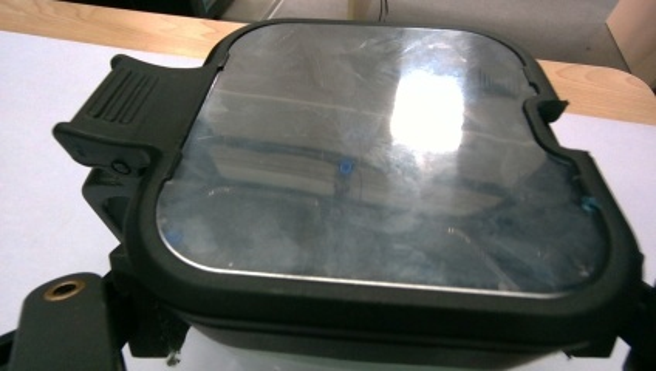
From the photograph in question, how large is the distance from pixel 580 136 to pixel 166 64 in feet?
0.858

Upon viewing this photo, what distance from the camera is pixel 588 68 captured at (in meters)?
0.255

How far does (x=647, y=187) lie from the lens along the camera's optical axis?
164mm

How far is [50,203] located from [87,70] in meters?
0.114

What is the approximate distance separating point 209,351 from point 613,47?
2002mm

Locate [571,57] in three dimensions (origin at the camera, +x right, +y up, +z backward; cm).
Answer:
(106.0, 55.3, -144.7)

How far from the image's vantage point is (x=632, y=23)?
141.5 centimetres

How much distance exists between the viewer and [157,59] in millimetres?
234

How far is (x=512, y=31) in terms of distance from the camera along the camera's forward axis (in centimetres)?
155.1

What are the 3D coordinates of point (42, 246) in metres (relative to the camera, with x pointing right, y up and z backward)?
(-0.124, -0.027, -0.145)

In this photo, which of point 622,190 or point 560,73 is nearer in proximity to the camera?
point 622,190

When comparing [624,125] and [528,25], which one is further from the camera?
[528,25]

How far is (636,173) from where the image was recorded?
0.170 m

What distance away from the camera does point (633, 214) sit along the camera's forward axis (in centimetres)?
15.5

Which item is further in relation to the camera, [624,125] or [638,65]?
[638,65]

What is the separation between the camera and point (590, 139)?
0.184 m

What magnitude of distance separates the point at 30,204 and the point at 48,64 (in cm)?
12.8
